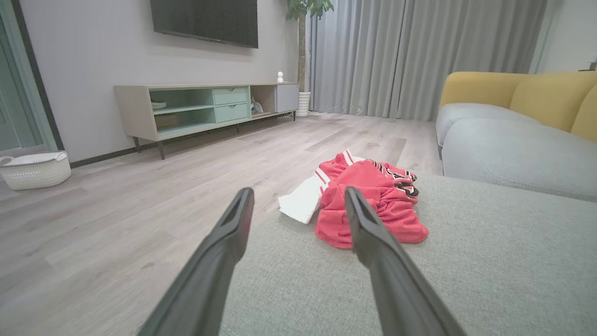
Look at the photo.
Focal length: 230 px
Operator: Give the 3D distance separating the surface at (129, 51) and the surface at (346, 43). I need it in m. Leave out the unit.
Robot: 3.07
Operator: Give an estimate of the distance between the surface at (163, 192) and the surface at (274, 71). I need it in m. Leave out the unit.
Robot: 2.46
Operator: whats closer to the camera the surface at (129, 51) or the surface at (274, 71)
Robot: surface at (129, 51)
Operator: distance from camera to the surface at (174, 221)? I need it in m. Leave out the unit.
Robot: 0.96
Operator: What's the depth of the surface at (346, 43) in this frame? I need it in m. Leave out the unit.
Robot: 3.58
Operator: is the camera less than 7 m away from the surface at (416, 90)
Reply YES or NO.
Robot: YES
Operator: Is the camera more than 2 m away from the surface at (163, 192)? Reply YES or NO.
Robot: NO
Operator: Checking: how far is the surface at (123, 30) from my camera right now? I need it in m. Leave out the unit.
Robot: 1.53
